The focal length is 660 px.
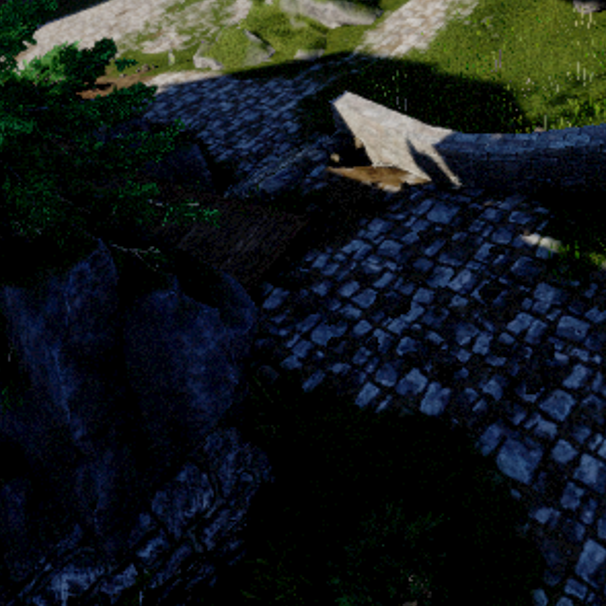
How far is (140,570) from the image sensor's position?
7.61 meters

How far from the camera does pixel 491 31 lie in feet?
57.8

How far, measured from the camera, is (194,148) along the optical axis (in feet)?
46.3

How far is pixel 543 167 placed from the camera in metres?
10.2

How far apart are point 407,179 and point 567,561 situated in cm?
614

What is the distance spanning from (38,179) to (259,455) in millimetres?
4257

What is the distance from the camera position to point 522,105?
594 inches

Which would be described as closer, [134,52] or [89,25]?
[134,52]

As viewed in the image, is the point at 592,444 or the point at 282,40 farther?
the point at 282,40

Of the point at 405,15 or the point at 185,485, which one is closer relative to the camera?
the point at 185,485

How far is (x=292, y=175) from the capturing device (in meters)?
12.1

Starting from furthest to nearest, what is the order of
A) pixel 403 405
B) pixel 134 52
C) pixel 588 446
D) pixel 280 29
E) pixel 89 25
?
pixel 89 25
pixel 134 52
pixel 280 29
pixel 403 405
pixel 588 446

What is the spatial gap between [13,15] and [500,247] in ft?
23.4

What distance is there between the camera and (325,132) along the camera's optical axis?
16325mm

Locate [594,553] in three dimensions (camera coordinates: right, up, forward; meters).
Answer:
(2.88, -2.40, 7.54)

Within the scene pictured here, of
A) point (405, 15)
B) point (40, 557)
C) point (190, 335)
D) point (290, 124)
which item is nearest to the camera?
point (190, 335)

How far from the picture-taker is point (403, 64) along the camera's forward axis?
17.6 metres

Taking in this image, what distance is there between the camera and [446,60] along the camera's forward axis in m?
17.2

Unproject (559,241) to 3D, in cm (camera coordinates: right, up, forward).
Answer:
(353, 95, 953)

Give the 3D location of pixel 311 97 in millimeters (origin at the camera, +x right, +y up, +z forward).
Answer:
(218, 5786, 17671)

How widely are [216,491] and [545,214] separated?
606cm

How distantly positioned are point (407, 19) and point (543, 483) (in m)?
15.3

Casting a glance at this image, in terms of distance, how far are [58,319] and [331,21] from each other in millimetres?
16694
